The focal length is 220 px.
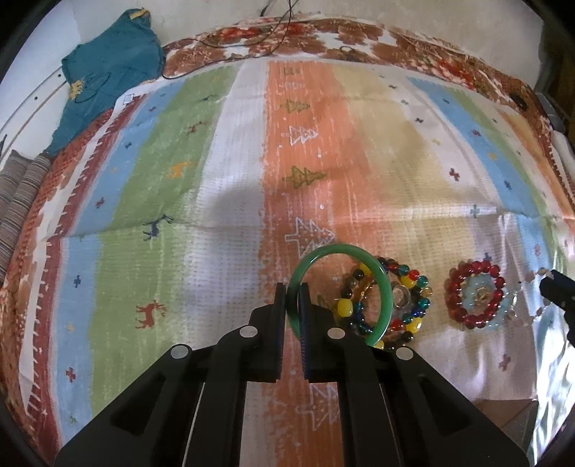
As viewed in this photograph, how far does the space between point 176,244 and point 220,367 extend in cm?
15.2

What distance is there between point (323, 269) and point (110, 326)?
0.207m

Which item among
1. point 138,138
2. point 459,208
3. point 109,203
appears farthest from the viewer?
point 138,138

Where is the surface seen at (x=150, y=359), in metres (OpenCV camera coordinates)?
(-0.115, 0.101, 0.133)

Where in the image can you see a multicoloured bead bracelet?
[413, 287]

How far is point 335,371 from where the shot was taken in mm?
61

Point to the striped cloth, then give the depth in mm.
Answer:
(216, 179), 212 mm

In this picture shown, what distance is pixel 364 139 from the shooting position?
0.241 metres

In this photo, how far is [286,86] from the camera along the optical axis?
30.2cm

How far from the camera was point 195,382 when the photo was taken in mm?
55

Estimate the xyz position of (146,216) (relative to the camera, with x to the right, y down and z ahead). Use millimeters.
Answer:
(-151, -21, 194)

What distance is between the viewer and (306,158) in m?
0.226

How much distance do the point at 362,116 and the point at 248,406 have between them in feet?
1.139

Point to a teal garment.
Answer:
(108,72)

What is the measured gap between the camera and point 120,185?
8.74 inches

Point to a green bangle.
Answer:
[384,284]

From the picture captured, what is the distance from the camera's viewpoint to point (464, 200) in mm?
194

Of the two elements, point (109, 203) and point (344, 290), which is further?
point (109, 203)

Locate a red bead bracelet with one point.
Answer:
(456, 308)

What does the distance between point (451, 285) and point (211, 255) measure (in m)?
0.215

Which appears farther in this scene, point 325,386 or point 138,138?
point 138,138

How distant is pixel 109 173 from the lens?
23.8 cm
